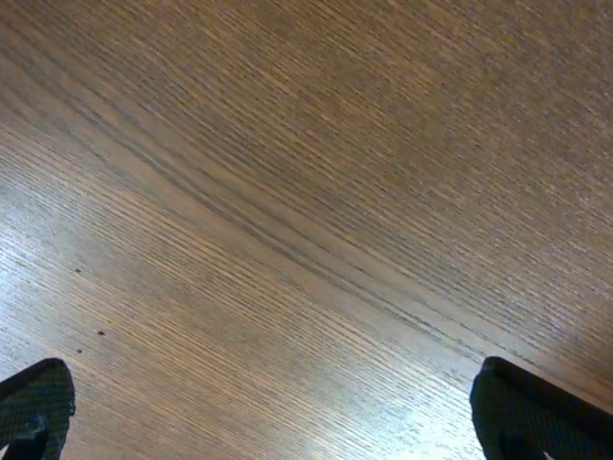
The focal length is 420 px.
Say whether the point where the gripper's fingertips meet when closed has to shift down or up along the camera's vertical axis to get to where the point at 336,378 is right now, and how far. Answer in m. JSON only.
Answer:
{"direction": "down", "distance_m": 0.037}

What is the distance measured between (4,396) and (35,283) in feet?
0.467

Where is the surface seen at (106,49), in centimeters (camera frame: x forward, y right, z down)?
(15.9, -8.0, -7.2)

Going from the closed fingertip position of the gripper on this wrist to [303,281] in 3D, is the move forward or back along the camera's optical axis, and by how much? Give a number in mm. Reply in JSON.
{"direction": "forward", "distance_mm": 90}

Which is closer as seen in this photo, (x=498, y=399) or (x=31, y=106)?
(x=498, y=399)

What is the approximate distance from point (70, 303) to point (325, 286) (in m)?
0.122

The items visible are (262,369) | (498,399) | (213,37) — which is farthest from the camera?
(262,369)

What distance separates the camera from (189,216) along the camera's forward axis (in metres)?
0.178

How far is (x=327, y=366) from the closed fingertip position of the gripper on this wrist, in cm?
10.8

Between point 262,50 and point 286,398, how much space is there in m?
0.158

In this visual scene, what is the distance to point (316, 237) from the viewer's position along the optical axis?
179 millimetres

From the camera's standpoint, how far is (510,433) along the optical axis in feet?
0.276

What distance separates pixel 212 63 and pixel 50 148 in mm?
80

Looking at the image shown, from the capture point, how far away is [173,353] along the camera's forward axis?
198 millimetres

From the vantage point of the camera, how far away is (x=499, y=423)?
0.087 metres

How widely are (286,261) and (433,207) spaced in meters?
0.066

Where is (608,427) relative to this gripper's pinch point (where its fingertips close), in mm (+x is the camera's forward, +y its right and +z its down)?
(-30, 53, -4)

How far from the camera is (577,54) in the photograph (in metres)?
0.156

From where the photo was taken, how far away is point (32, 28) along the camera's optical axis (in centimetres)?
15.7

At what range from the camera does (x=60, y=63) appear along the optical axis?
0.528 feet

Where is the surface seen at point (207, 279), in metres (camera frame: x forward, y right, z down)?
(0.186, -0.045, 0.022)

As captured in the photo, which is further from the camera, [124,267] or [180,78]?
[124,267]

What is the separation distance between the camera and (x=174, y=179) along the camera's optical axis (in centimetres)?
17.3

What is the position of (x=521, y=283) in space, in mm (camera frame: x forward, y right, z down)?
(182, 92, 23)

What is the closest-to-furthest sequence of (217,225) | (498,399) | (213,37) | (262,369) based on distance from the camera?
(498,399) → (213,37) → (217,225) → (262,369)

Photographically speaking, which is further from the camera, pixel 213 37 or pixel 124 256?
pixel 124 256

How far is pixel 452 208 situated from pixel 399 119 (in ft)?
0.141
